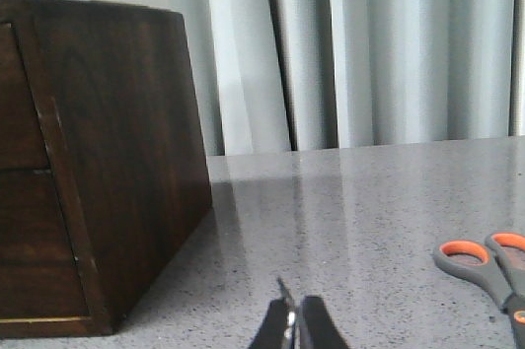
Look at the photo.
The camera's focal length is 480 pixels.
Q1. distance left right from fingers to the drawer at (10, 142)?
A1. left 16 cm

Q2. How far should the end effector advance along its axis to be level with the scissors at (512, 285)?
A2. roughly 18 cm

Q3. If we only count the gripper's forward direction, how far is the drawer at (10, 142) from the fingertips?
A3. roughly 18 cm

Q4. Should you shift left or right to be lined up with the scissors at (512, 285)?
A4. right

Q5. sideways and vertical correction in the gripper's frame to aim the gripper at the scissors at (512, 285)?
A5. right 14 cm / down 9 cm

